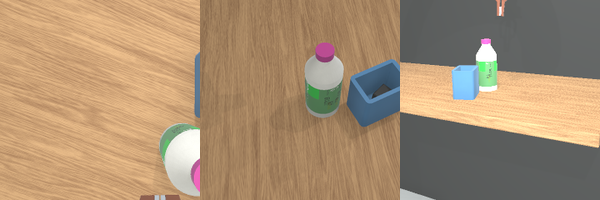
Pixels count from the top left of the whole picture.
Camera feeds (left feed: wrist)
Relative to the camera, the bottle at [189, 154] sits at a depth of 205 mm.
From the lens, the point at [72, 192] is about 358 mm away.
The camera is separated from the point at [119, 143] by 348 mm.
The picture puts the point at [110, 32] at a depth of 353 mm.
distance from the point at [111, 63] to the bottle at [189, 154] is roughly 188 mm
The straight-line distance between the point at [119, 143] and the point at [50, 23] is 189 mm.
Along the camera's viewing axis, the point at [50, 23] is 368 mm out.
Taking depth into account, the point at [173, 60] and the point at [110, 32] are 95 mm apart.
